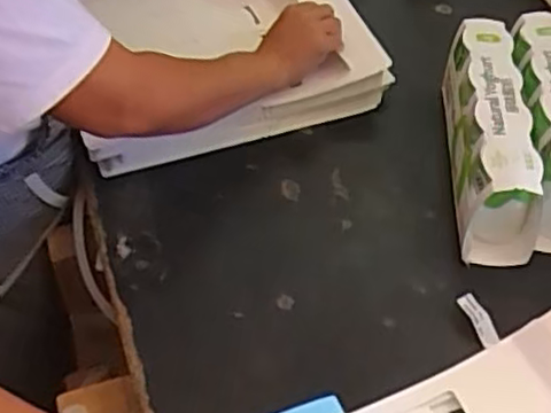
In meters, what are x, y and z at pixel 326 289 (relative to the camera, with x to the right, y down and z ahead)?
(0.046, 0.074, 0.683)

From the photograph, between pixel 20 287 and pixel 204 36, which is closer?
pixel 20 287

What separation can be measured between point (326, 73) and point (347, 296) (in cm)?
26.9

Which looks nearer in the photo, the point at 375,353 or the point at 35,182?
the point at 375,353

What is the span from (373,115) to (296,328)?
0.963ft

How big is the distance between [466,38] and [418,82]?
11.9 centimetres

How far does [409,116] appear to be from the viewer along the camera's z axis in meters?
0.855

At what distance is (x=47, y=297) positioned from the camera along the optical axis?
2.658ft

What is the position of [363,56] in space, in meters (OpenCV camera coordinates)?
(0.097, -0.165, 0.833)

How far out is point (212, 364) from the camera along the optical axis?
66.1 cm

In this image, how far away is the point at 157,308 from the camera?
68.2 cm

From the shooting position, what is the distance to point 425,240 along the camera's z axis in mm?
727

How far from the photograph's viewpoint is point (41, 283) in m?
0.802

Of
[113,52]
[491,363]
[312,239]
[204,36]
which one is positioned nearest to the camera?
[491,363]

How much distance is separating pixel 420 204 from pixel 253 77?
20.9 cm

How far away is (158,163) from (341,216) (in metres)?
0.195

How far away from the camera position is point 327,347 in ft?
2.164

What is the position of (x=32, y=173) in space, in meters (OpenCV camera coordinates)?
(-0.228, -0.031, 0.746)

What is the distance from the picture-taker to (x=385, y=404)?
1.623 feet

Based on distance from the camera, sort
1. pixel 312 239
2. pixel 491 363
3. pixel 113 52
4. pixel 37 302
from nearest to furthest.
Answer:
pixel 491 363, pixel 113 52, pixel 312 239, pixel 37 302

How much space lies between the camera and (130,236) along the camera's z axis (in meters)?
0.733

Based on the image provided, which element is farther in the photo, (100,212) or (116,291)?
(100,212)

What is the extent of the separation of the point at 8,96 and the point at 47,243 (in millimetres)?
259
